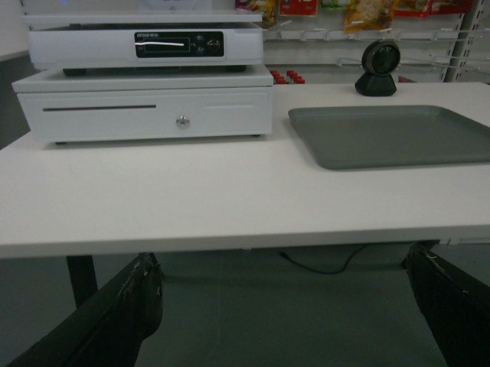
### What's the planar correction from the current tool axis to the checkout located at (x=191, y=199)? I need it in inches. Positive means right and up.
(-3.2, -5.5)

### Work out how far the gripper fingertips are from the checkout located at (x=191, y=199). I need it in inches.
11.9

